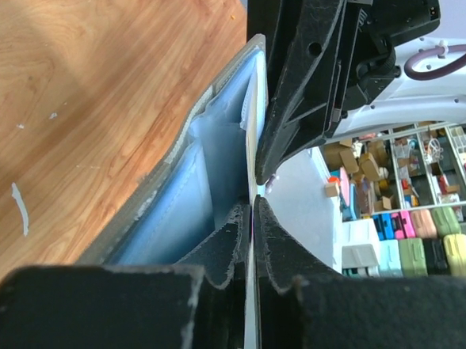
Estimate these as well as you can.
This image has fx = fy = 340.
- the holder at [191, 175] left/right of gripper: Left
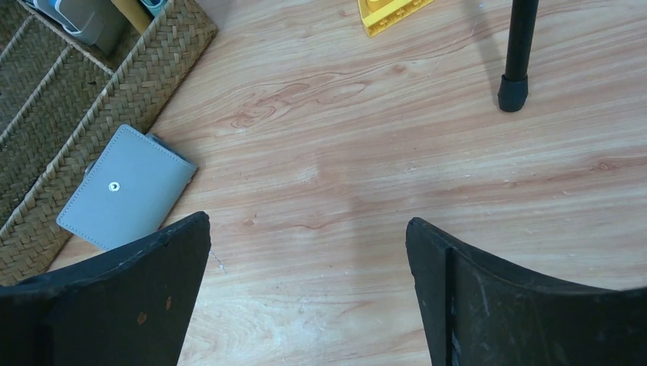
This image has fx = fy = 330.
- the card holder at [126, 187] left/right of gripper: Left
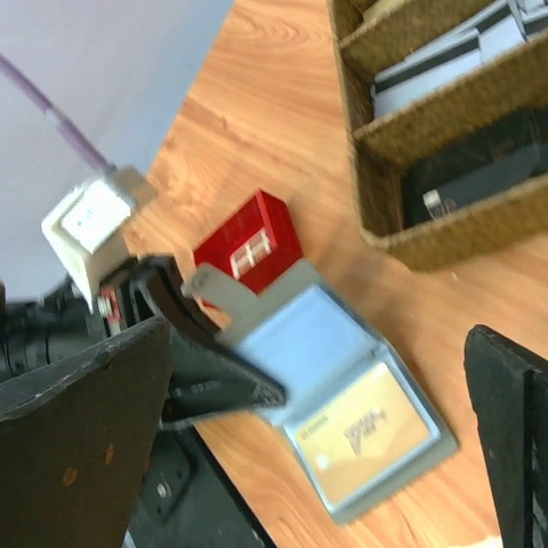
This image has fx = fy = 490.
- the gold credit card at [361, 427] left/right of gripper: Right
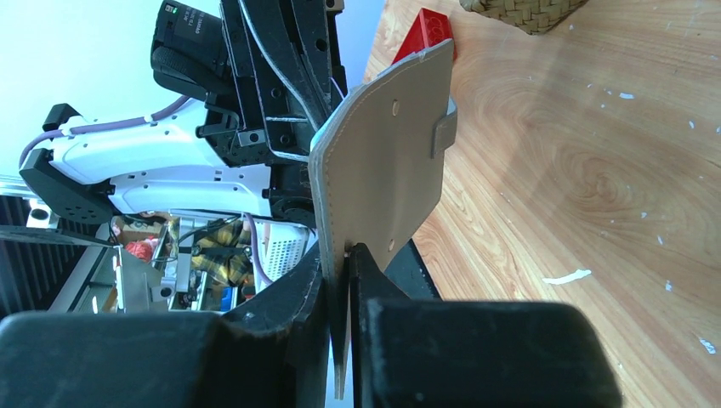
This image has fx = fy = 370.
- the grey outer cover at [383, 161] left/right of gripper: Right
